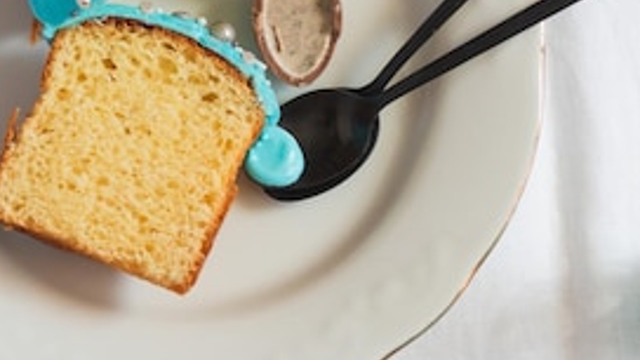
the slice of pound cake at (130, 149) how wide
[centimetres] Close to 6.9 cm.
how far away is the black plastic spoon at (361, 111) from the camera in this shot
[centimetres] I'd estimate 76.4 cm.
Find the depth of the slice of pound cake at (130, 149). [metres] About 0.752 m.
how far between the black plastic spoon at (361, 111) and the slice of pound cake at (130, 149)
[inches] 3.0 in
